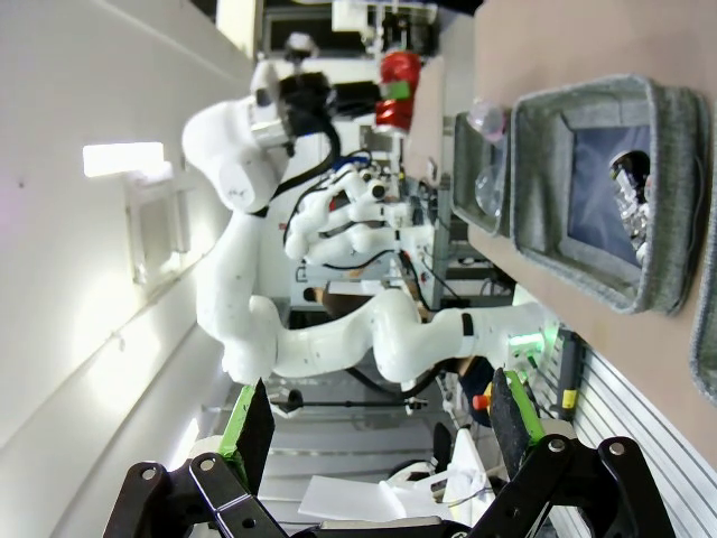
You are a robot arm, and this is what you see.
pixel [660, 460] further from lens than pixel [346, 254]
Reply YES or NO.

NO

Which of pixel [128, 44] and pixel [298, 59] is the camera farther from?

pixel [128, 44]

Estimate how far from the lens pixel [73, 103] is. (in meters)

1.71 metres

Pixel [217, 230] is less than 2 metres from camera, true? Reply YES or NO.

NO

